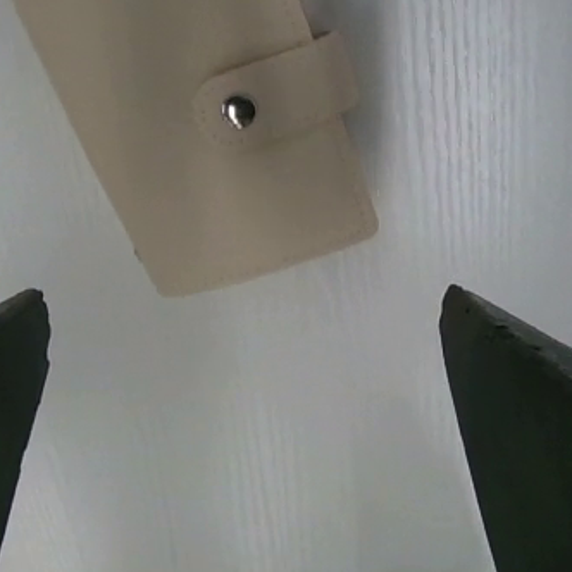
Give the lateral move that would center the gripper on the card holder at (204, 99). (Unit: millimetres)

Left by 13mm.

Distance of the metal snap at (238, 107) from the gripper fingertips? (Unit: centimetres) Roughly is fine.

6cm.

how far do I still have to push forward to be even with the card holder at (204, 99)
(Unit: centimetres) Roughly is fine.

7cm.

